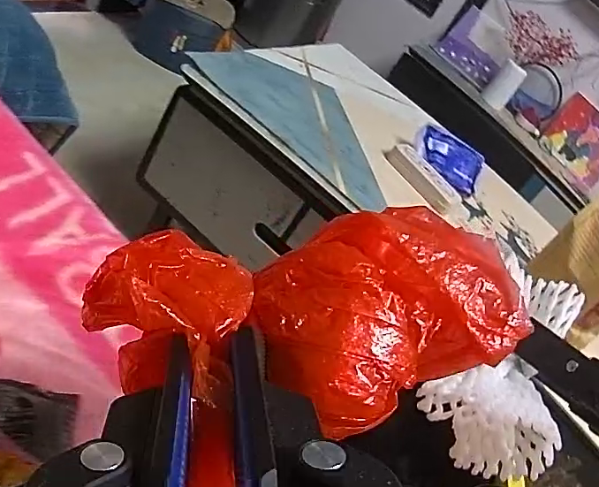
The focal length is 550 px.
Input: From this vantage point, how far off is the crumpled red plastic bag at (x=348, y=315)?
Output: 13.7 cm.
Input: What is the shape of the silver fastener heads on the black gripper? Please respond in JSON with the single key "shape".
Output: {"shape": "round"}
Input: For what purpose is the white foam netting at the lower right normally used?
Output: Cushioning fruit or other delicate items
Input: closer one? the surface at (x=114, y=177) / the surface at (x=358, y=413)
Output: The surface at (x=358, y=413).
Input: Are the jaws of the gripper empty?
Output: No, the jaws are holding a red plastic bag.
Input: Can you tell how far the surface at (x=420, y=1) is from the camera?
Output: 224.7 cm.
